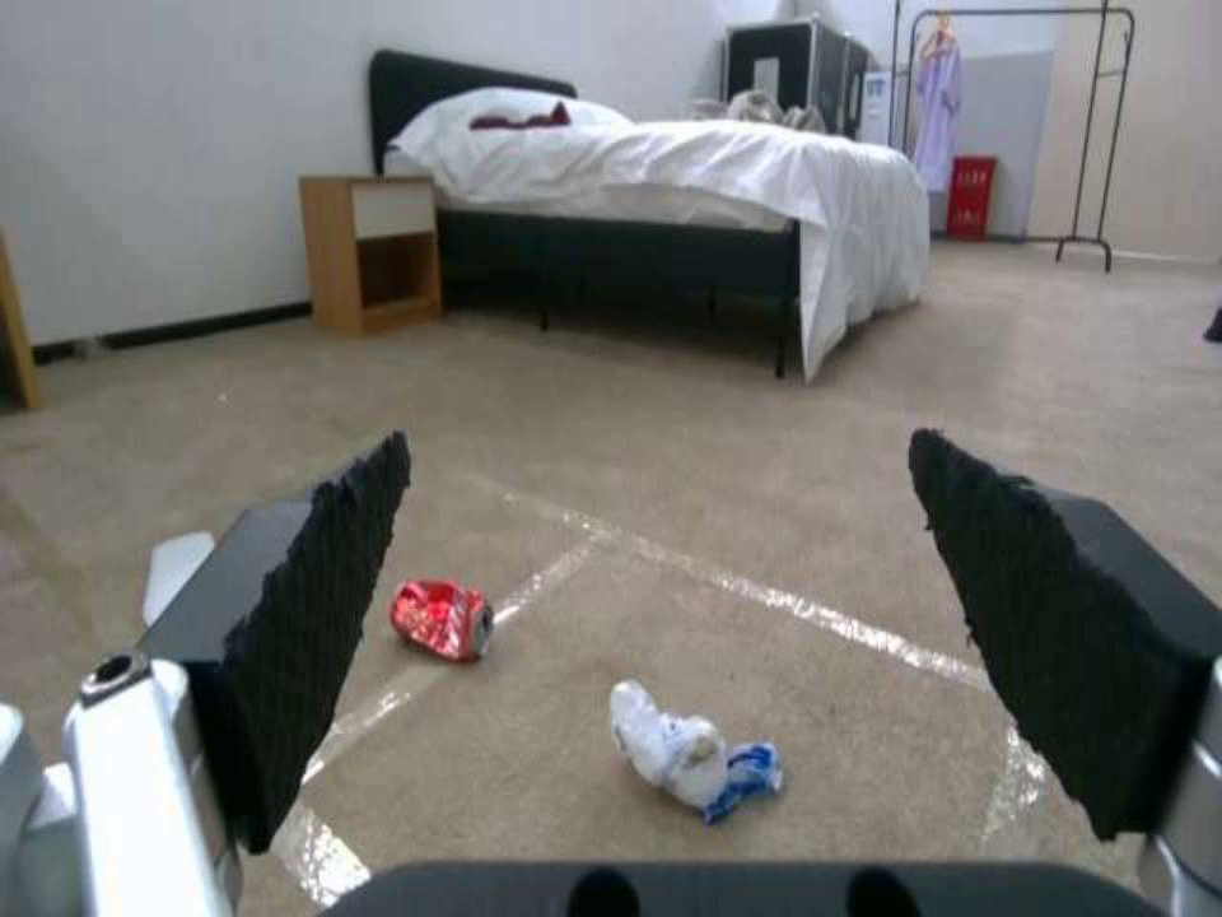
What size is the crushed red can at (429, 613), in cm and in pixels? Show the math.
Physical span ≈ 14.2 cm
Endpoints: (392, 601), (490, 633)
Apparent span = √((490 − 392)² + (633 − 601)²) = 103 px
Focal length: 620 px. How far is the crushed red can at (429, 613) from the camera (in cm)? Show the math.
Distance from the camera = focal length × physical span ÷ apparent span = 620 × 14.2 ÷ 103 = 85.5 cm
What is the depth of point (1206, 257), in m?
4.321
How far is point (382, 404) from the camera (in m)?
1.681
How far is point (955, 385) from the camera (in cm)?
185.8
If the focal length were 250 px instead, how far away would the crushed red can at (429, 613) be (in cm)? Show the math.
Distance from the camera = focal length × physical span ÷ apparent span = 250 × 14.2 ÷ 103 = 34.5 cm
